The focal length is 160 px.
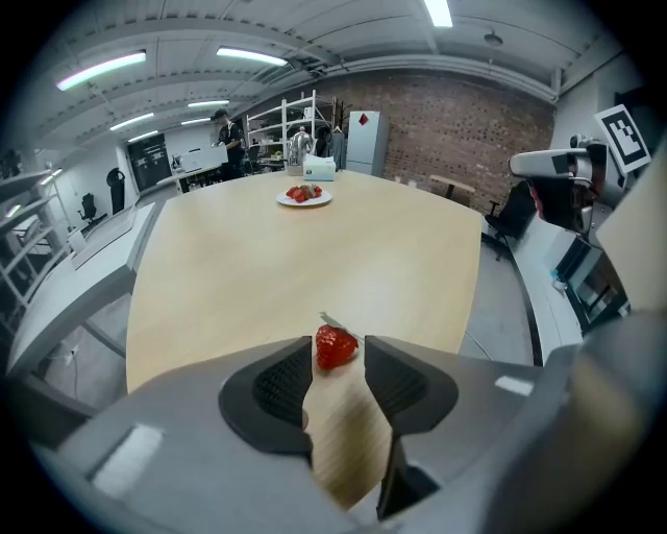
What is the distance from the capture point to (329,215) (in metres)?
0.347

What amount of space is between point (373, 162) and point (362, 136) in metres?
0.464

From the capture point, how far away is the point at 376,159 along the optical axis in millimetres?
2327

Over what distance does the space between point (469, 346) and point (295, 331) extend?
131.4 cm

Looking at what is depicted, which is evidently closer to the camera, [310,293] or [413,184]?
[310,293]

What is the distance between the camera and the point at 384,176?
9.129 ft

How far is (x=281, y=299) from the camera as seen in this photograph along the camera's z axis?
166mm

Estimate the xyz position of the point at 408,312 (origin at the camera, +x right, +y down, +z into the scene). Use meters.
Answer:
(0.078, 0.055, 0.161)

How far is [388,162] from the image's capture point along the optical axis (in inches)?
101.75

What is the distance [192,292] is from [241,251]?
9.5 cm

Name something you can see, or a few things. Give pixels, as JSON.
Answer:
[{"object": "small red strawberry", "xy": [336, 345]}]

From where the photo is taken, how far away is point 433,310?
16.3 cm

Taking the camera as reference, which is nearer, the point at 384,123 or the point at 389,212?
the point at 389,212

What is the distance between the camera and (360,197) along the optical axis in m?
0.470

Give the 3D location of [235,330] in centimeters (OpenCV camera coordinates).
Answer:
(-10.0, 6.6, 13.2)

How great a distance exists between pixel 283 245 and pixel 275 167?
182.88 inches

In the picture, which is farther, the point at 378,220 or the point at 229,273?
the point at 378,220

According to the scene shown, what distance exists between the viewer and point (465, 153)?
1760 millimetres
